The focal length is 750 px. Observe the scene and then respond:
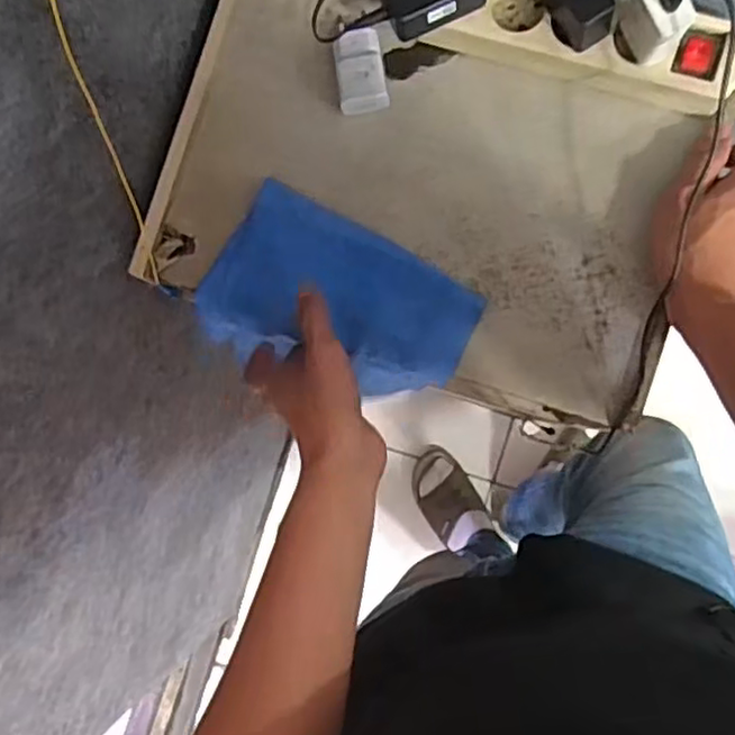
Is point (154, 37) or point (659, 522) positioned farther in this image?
point (659, 522)

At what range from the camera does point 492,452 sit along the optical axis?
1.414m

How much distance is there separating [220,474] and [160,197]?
21.34 inches

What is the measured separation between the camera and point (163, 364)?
0.738 m

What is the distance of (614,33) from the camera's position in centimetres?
51.0

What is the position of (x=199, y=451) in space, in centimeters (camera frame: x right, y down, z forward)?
(-20.8, 10.4, 92.3)

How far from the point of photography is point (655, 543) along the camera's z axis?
0.650 meters

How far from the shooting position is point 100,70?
478 millimetres

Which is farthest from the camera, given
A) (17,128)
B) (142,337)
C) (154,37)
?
(142,337)

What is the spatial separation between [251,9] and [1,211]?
27.0cm

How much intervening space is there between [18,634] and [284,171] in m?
0.435

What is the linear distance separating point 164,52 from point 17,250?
19.8 cm

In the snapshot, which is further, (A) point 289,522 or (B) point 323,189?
(B) point 323,189

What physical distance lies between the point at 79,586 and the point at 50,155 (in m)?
0.424

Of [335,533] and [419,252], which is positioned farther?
[419,252]

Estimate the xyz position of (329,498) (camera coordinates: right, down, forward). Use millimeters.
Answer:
(-23, 79, 451)

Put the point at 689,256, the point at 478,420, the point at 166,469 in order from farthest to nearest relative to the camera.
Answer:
1. the point at 478,420
2. the point at 166,469
3. the point at 689,256

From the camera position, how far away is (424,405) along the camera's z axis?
1.407 metres

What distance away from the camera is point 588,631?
51.8 centimetres

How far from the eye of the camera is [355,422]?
0.470m

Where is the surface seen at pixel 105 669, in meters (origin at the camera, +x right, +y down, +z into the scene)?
(-0.295, 0.339, 0.838)

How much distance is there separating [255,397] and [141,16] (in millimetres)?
277

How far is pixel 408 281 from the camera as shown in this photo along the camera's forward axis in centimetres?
54.5
